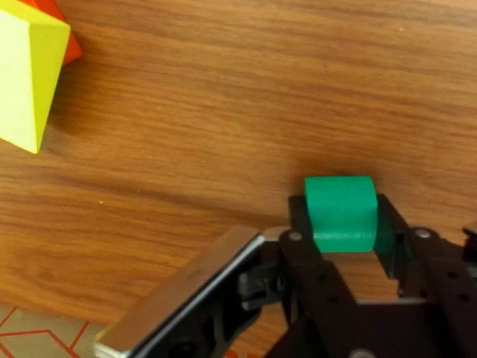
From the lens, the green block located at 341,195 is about 15.5 cm away.
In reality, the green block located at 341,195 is 2.9 cm wide.
